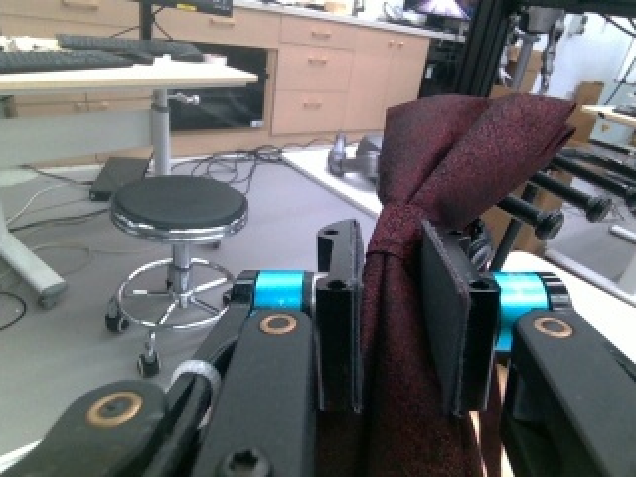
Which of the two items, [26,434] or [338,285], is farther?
[26,434]

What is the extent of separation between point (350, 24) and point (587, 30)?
2487 mm

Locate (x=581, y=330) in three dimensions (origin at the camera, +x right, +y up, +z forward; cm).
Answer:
(4.3, -1.5, 6.6)

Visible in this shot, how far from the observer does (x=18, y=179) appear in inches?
78.71

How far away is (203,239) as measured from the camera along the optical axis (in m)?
0.977

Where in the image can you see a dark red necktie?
(454, 158)

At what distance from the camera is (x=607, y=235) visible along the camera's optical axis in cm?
231.9

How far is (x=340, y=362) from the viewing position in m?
0.080

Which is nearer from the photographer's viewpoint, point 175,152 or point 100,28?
point 100,28

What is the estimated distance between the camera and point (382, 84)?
310.3 centimetres

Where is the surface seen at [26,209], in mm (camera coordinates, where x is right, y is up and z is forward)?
(-1140, 113, 1770)

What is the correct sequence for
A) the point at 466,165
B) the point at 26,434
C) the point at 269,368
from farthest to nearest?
the point at 26,434, the point at 466,165, the point at 269,368

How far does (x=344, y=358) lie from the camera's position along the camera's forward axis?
3.13 inches

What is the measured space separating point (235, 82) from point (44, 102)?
3.478 ft

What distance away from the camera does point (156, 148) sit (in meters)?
1.732

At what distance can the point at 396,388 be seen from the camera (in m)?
0.085

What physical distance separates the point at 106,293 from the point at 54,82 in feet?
2.055

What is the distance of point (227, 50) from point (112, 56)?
3.917 feet
